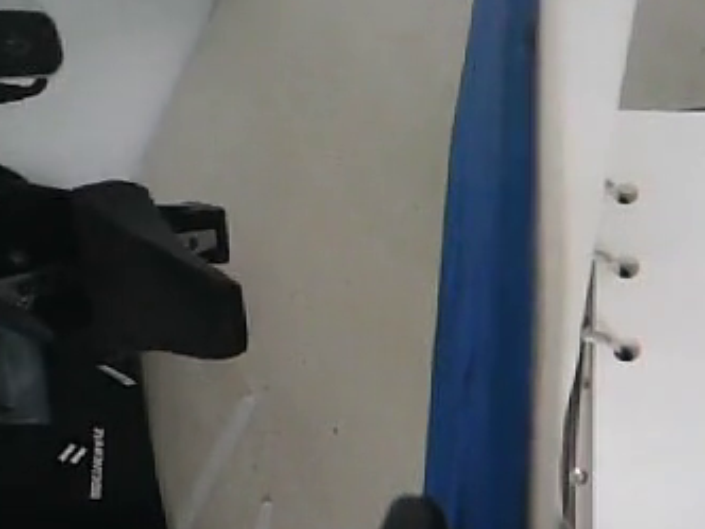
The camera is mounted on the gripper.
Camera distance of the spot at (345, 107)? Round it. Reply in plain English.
Measured from the camera, the spot at (345, 107) is 24 in away.

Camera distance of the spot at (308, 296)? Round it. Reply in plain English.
Measured from the camera, the spot at (308, 296) is 22 in away.

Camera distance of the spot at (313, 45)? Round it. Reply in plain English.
Measured from the camera, the spot at (313, 45) is 27 in away.

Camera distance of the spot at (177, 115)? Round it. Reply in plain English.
Measured from the camera, the spot at (177, 115) is 34 in away.

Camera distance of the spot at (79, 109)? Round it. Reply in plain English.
Measured from the camera, the spot at (79, 109) is 35 in away.

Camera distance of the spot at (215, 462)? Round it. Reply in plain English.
Measured from the camera, the spot at (215, 462) is 23 in away.

